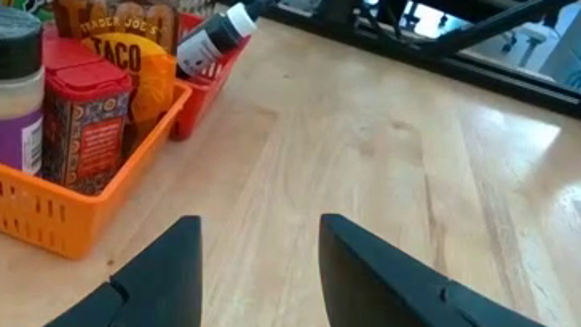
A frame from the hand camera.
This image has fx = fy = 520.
What distance is the spot at pixel <580, 319> from the camera at? Measure in mm. A rough figure will do.
=> 372
Is it the spot at pixel <171, 59> or the spot at pixel <527, 235> that's closer to the camera?
=> spot at pixel <171, 59>
I want to know how far the spot at pixel <15, 45> is from the camera. Measure in mm. A rough figure will do.
=> 217
Distance of the spot at pixel <361, 106> from the lens? Measure in mm. A rough figure will do.
=> 569
What's the camera depth reading for the spot at pixel <248, 106>? Measure in mm. A rough figure will do.
=> 490
what depth is the spot at pixel <465, 45> at
Measure in mm. A rough figure will do.
=> 734
what is distance between the spot at pixel <527, 235> and the spot at pixel <171, 59>
Measure in mm. A rough figure will do.
=> 316
